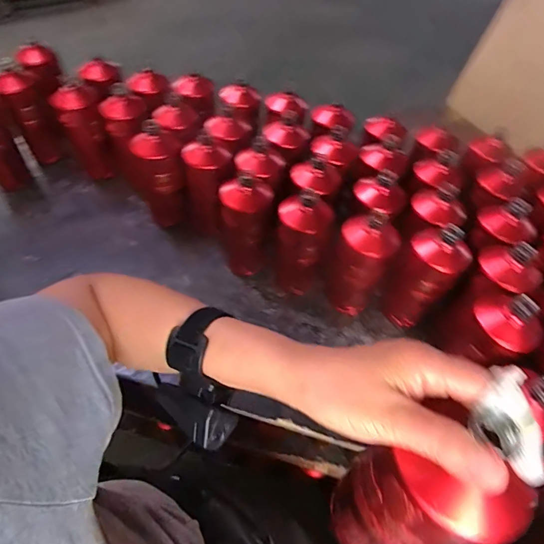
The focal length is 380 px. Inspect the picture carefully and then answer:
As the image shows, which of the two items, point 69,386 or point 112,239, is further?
point 112,239

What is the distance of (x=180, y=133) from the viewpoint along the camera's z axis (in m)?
0.713

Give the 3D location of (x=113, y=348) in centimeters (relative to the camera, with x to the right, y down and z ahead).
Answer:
(-13.9, 6.7, 33.6)

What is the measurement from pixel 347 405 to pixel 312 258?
1.424 ft

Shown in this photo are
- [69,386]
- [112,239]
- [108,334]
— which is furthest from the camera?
[112,239]

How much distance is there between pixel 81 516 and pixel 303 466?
2.193 feet

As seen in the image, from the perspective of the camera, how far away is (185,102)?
2.467 ft

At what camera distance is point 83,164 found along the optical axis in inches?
33.70

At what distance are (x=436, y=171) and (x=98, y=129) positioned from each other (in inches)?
26.47

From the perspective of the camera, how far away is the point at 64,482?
0.200 m

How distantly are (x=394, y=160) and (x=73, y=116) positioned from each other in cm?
62.5

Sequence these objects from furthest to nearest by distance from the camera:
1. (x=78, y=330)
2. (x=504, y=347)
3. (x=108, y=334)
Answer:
(x=504, y=347)
(x=108, y=334)
(x=78, y=330)

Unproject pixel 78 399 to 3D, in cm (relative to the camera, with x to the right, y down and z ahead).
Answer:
(-11.7, 7.7, 23.2)

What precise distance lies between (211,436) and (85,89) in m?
0.752

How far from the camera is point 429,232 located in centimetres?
58.0

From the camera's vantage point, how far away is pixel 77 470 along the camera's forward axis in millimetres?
210

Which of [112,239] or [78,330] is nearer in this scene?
[78,330]

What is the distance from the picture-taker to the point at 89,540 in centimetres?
19.9

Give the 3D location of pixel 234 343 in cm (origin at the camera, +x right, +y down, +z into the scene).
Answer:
(-2.6, 5.0, 26.7)

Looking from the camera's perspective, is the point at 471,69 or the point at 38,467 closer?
the point at 38,467

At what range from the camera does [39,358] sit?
0.224 m

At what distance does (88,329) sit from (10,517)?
0.129 meters

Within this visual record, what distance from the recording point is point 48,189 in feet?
2.912
